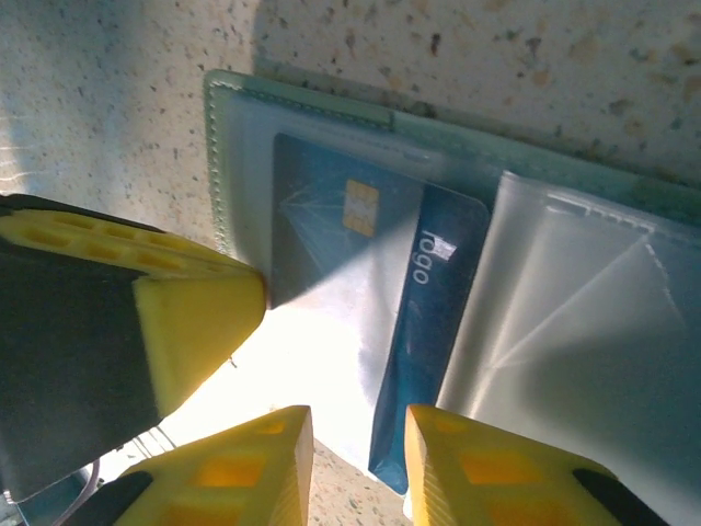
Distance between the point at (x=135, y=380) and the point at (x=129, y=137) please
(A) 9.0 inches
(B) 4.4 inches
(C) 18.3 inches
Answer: (B)
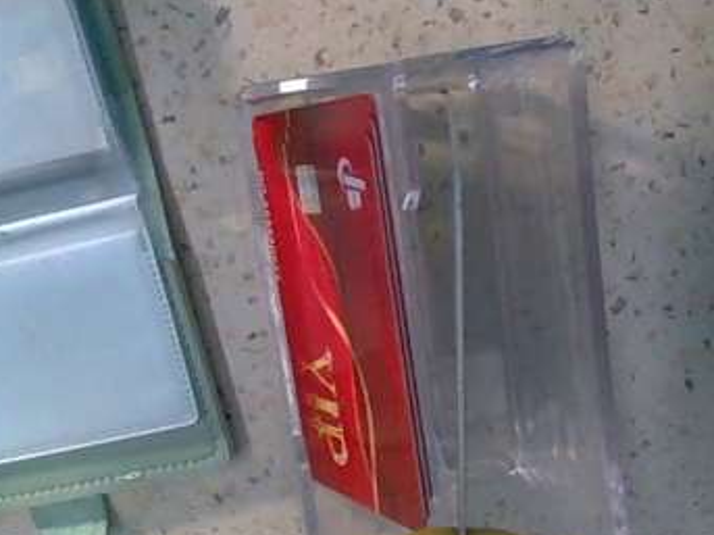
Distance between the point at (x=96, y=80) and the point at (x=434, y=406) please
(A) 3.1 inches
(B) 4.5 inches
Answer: (B)
